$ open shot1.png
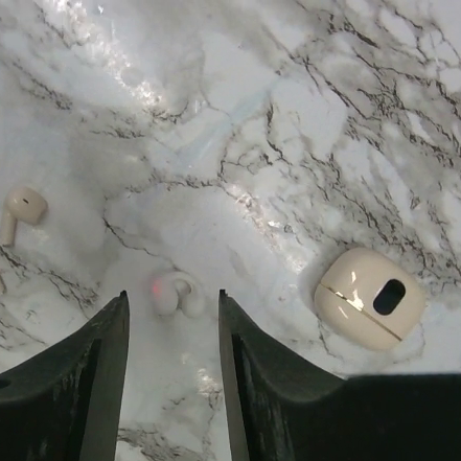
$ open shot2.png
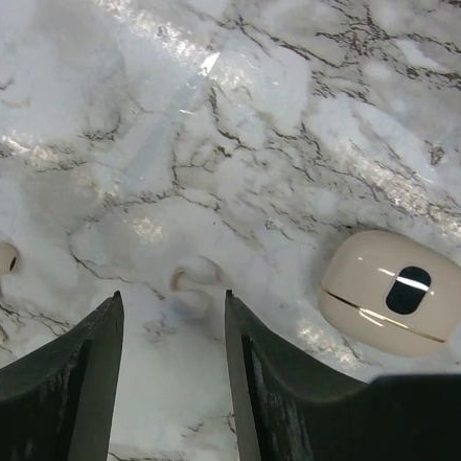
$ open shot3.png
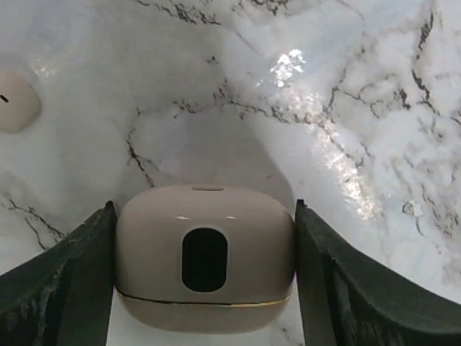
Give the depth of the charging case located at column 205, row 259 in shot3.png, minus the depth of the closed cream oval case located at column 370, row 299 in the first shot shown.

-2.6 inches

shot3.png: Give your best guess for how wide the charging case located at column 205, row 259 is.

2.0 inches

